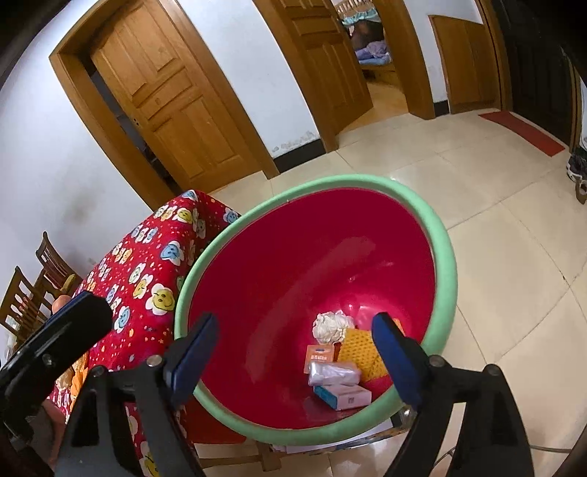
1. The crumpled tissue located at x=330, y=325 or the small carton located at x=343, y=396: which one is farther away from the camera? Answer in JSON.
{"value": "crumpled tissue"}
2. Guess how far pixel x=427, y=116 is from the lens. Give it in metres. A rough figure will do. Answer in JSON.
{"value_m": 1.28}
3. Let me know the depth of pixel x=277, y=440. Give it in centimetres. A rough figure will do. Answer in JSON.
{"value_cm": 10}
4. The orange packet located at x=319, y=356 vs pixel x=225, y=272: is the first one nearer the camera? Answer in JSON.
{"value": false}
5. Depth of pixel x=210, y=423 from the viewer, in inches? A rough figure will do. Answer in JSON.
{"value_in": 7}
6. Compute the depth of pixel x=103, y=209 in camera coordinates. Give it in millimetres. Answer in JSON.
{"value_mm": 1322}
